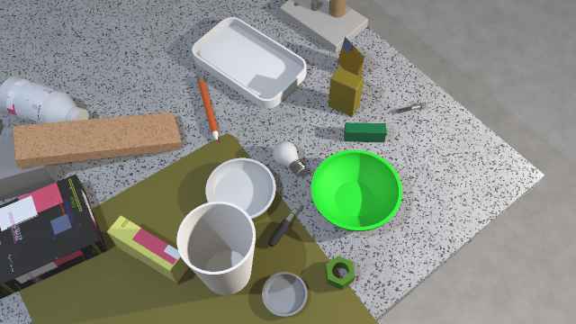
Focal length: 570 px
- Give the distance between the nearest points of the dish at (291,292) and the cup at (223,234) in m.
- Around 0.020 m.
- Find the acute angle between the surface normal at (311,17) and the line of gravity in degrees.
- Around 0°.
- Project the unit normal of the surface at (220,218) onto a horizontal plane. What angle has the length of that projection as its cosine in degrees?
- Around 7°.
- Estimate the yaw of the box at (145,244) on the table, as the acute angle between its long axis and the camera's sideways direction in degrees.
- Around 31°.
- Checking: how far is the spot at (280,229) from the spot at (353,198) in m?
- Around 0.104 m.
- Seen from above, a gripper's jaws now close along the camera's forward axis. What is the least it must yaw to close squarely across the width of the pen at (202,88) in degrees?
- Around 74°.
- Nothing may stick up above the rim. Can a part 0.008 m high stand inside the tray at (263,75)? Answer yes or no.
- Yes.
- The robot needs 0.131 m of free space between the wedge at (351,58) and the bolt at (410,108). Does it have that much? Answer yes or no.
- No.
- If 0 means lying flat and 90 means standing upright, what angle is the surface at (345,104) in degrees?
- Around 90°.
